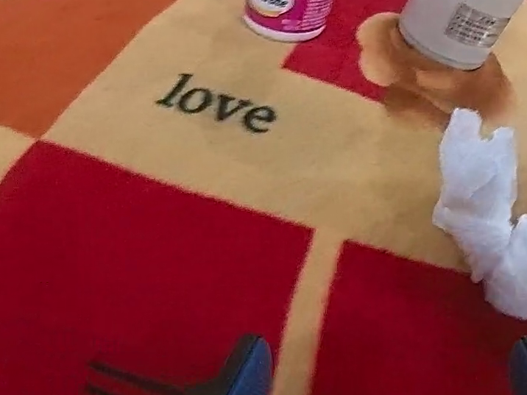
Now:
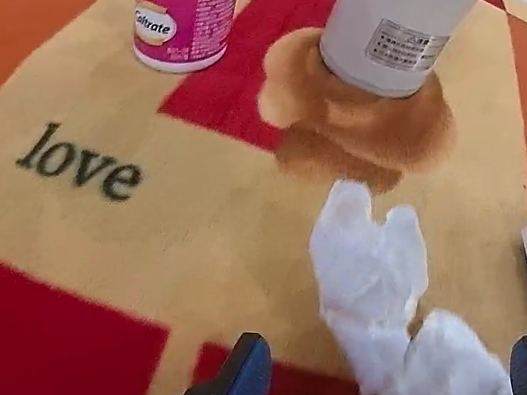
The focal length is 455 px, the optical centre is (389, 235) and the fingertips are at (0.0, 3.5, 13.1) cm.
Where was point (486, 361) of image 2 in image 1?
out of view
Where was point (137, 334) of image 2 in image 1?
[286, 232]
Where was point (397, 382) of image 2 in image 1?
[505, 259]
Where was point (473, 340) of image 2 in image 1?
out of view
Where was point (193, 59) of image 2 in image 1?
[303, 30]
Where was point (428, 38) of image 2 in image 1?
[493, 19]
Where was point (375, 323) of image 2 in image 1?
[488, 214]
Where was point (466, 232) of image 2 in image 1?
out of view
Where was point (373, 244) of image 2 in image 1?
[486, 152]
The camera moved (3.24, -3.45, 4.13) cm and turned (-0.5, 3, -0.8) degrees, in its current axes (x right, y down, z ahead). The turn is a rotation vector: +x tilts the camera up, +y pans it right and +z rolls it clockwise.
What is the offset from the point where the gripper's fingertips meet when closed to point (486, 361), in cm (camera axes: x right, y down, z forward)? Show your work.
Same point in image 1: out of view, so can't triangulate
Estimated depth: about 13.1 cm
Right of the camera: about 2.9 cm
Down from the camera: about 3.8 cm
From the fingertips = (right, down, depth) - fingertips = (2.9, 3.8, 13.1) - (0.0, 3.5, 13.1) = (2.9, 0.3, 0.0) cm
Between the fingers? maybe
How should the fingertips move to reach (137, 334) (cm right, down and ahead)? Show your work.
Same point in image 1: (286, 232)
Lens distortion: too large to triangulate
Estimated depth: about 12.5 cm
Right of the camera: about -7.9 cm
Down from the camera: about 3.1 cm
From the fingertips = (right, down, depth) - fingertips = (-7.9, 3.1, 12.5) - (0.0, 3.5, 13.1) = (-7.9, -0.4, -0.6) cm
Between the fingers? no
